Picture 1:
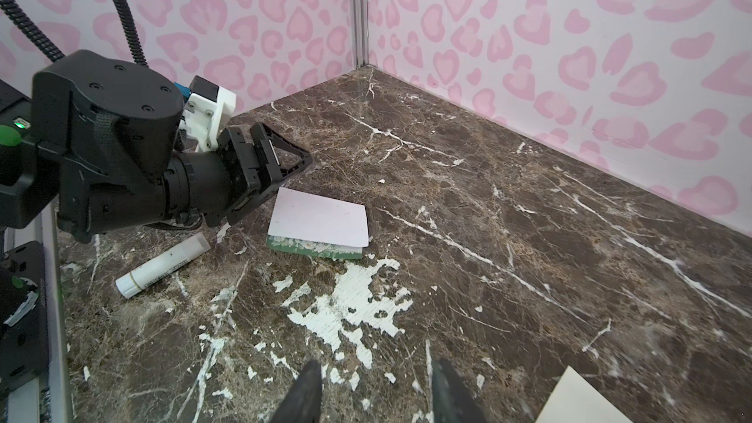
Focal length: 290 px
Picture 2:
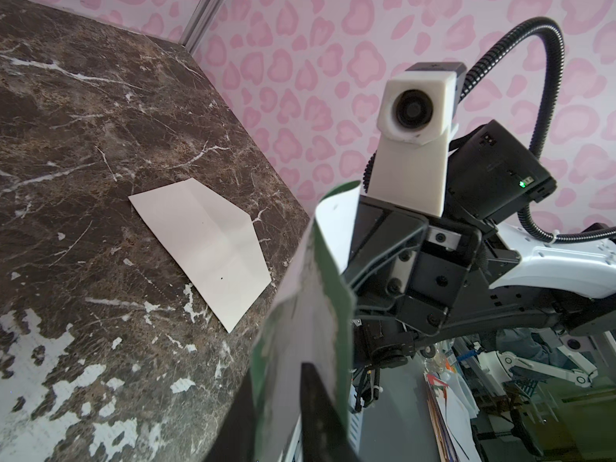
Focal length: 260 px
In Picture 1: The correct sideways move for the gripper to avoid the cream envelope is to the left.
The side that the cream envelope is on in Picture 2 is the left.
